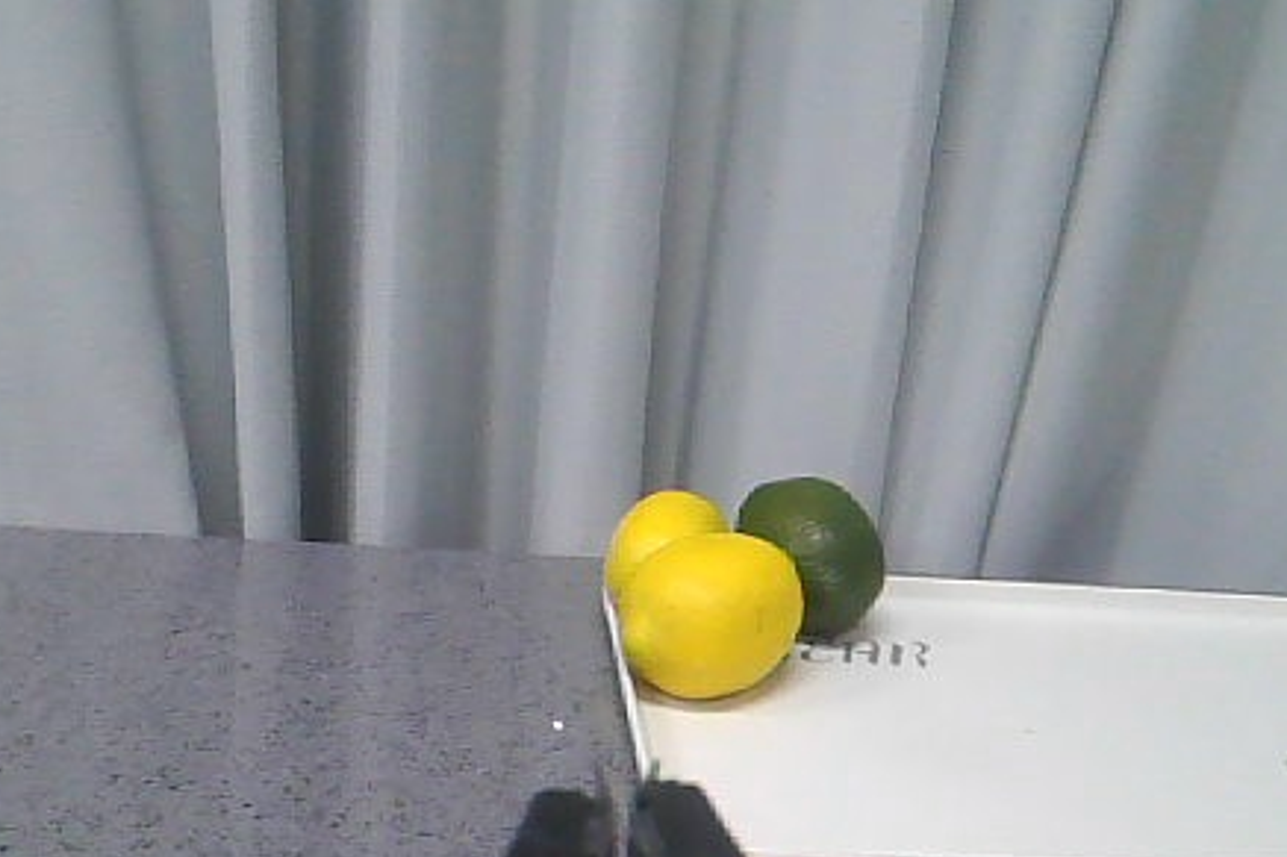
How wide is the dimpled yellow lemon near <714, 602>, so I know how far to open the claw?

73 mm

